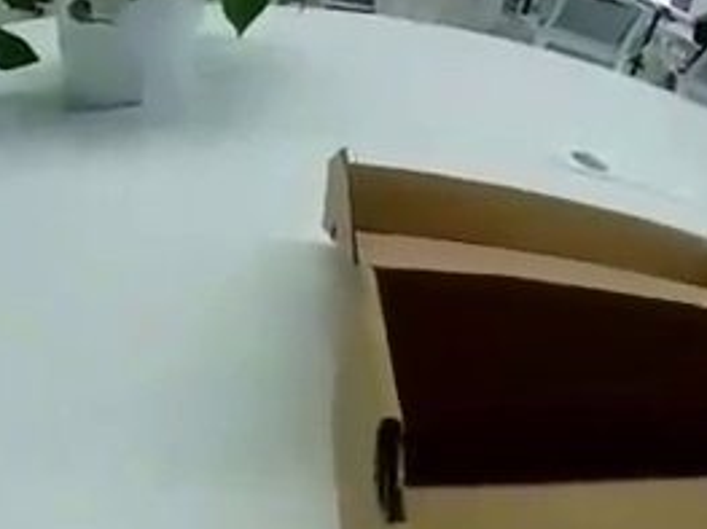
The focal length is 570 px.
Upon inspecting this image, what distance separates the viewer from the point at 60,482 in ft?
0.655

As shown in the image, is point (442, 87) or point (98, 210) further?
point (442, 87)

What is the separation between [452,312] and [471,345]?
0.017 meters

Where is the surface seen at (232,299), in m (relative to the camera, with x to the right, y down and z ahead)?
(-0.065, 0.017, 0.301)

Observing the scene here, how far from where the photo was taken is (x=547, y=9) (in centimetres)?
239.0

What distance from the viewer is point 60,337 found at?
10.44 inches

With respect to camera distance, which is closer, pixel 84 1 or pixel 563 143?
pixel 84 1

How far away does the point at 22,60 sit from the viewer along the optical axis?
1.611ft

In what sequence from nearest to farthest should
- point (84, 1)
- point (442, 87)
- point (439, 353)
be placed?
point (439, 353) → point (84, 1) → point (442, 87)

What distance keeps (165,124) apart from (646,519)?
0.472 metres

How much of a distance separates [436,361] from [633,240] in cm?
22.7

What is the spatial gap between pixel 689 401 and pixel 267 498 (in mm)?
197

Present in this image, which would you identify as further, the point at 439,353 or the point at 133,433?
the point at 133,433

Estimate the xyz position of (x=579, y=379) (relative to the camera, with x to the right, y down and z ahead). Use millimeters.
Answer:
(92, 45, 215)

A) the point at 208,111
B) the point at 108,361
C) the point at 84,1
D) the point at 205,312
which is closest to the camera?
the point at 108,361

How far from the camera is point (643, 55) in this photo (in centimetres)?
293.0

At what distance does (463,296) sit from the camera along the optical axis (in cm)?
19.2

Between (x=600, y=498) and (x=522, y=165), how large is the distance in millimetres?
353

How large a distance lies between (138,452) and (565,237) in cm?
28.1

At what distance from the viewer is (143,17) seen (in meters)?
0.456

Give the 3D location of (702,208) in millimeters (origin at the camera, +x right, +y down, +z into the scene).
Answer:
(377, -84, 542)

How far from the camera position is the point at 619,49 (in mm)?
2419

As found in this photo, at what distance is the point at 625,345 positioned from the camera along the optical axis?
20.9cm
